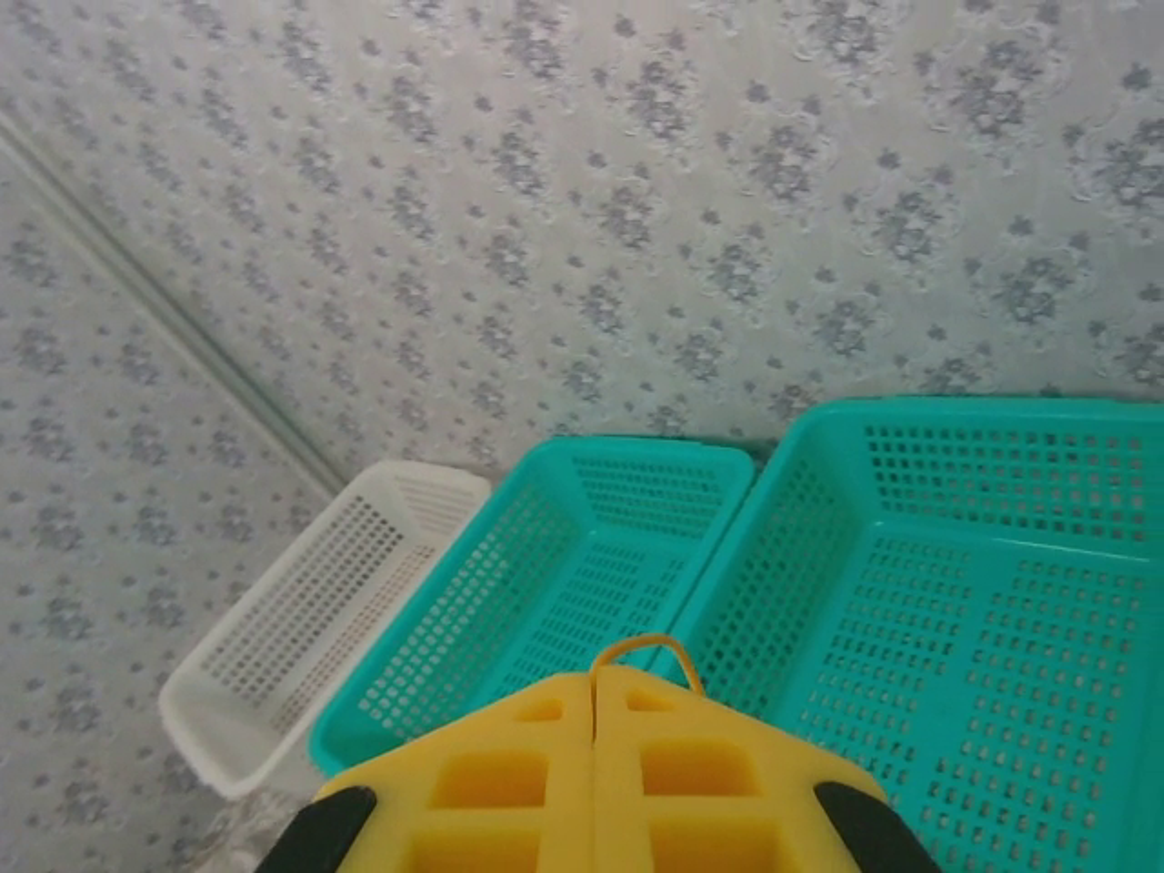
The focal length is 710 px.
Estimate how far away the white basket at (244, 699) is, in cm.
71.6
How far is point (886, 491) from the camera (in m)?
0.549
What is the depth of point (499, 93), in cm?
47.3
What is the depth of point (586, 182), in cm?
49.7
